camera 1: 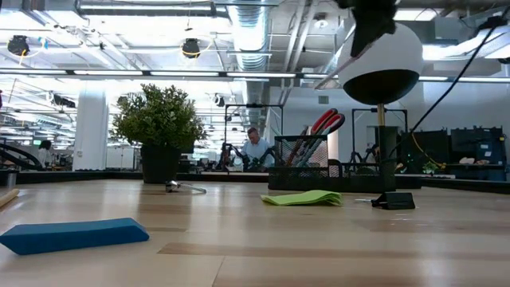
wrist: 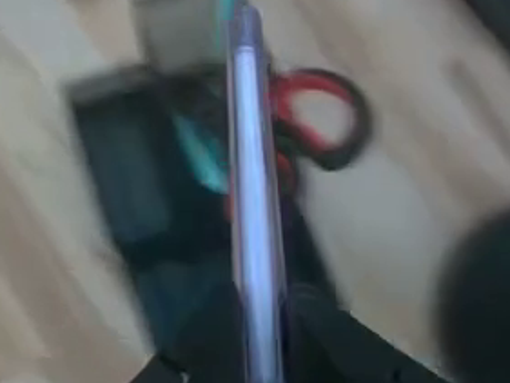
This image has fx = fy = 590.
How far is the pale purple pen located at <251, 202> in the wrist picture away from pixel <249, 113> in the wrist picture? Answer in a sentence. I'd say 23 mm.
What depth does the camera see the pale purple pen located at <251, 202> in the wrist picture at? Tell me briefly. Somewhere near 114 mm.
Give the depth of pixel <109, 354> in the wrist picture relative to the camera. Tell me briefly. Maybe 344 mm.
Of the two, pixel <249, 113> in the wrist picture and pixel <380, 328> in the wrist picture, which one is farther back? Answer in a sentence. Pixel <380, 328> in the wrist picture is deeper.
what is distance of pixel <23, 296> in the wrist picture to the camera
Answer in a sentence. That's 344 mm.
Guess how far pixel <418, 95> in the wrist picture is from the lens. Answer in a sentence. That's 408 mm.
